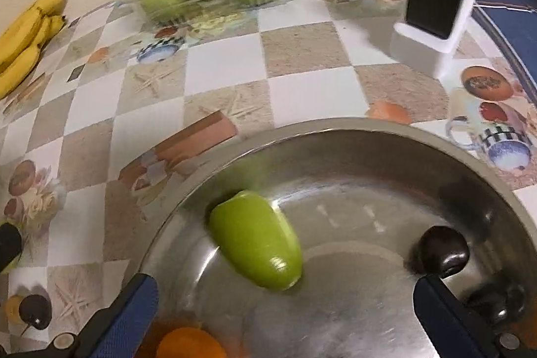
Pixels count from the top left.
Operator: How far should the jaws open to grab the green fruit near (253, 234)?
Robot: about 35 mm
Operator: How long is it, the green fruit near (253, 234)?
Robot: about 53 mm
